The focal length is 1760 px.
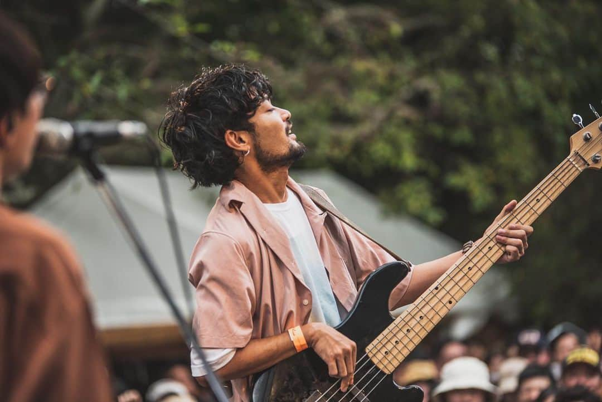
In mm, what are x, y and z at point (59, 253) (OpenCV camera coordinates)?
(-516, 113, 3766)

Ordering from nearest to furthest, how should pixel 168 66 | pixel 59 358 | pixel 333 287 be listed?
1. pixel 59 358
2. pixel 333 287
3. pixel 168 66

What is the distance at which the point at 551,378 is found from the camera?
14177mm

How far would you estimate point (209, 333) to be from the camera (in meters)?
7.05

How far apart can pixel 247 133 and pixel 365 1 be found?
2048 centimetres

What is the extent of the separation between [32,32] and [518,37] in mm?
6178

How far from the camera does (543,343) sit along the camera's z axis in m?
17.6

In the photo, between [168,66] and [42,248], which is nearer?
[42,248]

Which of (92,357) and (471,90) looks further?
(471,90)

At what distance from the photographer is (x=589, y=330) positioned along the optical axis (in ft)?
84.0

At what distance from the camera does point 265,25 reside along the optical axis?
2248 cm

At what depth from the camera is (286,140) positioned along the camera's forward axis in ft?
25.8

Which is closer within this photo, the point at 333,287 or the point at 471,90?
the point at 333,287

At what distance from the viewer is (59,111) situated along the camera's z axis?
56.4 ft

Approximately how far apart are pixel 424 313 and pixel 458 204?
24073mm

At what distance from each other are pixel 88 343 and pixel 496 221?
13.8 ft

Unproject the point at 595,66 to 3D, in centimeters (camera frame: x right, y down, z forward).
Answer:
(370, -169, 2211)

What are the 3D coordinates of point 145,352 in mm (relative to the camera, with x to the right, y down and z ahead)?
(-1893, 1849, 21452)

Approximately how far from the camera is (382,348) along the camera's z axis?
7365 mm

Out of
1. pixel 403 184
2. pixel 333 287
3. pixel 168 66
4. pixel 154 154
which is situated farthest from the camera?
pixel 403 184

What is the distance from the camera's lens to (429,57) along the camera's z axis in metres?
24.8

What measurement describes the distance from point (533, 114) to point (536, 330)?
8.33 m

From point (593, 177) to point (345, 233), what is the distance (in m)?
18.5
